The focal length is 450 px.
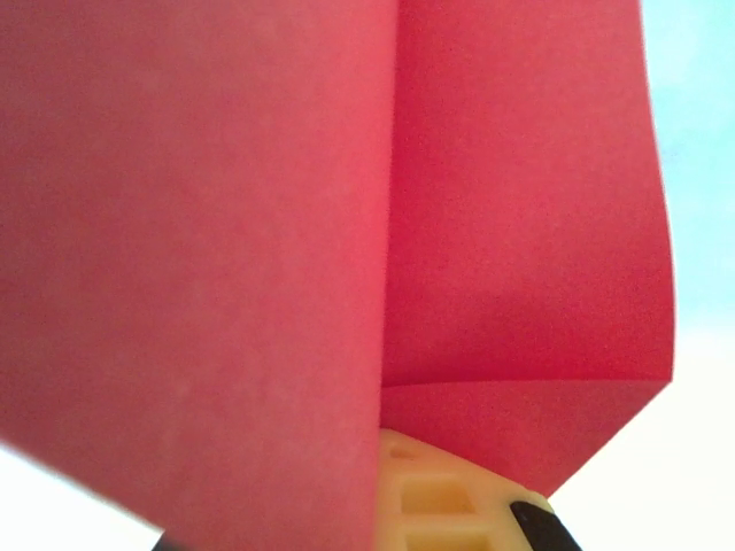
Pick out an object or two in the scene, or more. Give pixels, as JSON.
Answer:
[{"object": "paper", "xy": [231, 230]}]

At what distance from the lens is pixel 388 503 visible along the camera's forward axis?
62mm

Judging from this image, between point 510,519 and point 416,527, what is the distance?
13 mm

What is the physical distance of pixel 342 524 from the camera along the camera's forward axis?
0.164 feet

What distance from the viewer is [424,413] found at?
89 mm

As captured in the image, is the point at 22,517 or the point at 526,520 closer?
the point at 526,520

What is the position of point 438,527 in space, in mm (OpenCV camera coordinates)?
(9, 32, 58)

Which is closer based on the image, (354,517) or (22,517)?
(354,517)

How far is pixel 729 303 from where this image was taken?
8.2cm

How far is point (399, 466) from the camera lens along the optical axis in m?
0.073

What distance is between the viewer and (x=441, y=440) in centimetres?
9.0

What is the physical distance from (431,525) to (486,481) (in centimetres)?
1.4

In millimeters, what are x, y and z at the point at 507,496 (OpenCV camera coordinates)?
(20, 31, 64)

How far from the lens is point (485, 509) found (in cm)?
6.2

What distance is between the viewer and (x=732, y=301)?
0.082 m

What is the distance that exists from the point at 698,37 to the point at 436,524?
8.3 cm

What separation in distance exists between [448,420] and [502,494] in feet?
0.083
